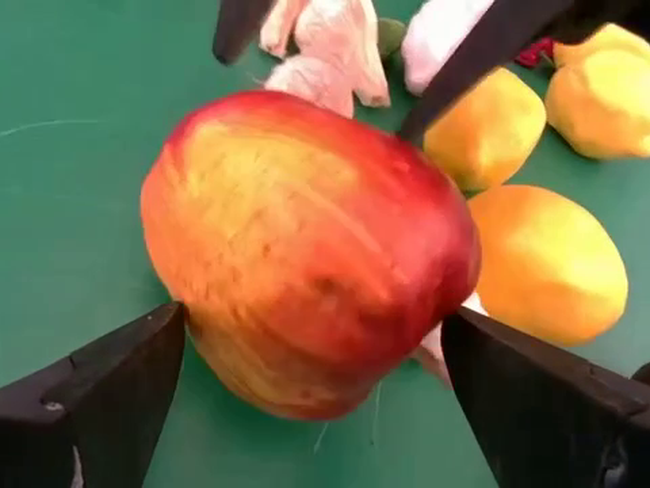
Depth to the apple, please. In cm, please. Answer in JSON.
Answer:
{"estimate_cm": 8.6}
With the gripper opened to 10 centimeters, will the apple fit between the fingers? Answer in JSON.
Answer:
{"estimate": true}
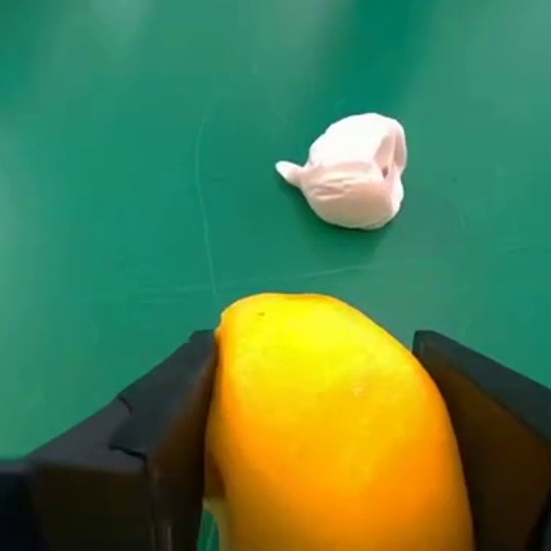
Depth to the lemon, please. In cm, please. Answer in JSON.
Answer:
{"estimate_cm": 8.2}
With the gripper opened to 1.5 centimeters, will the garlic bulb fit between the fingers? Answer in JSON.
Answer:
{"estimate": false}
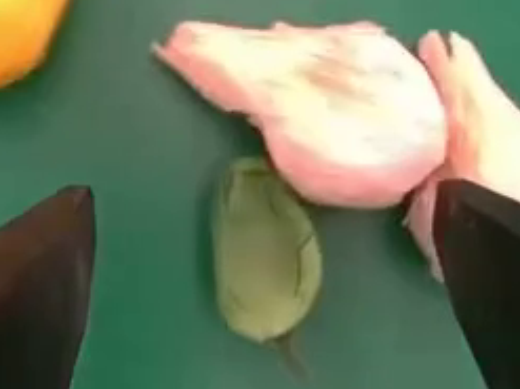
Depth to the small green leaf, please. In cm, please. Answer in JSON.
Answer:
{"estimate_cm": 17.0}
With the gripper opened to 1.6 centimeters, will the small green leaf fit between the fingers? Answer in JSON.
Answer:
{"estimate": false}
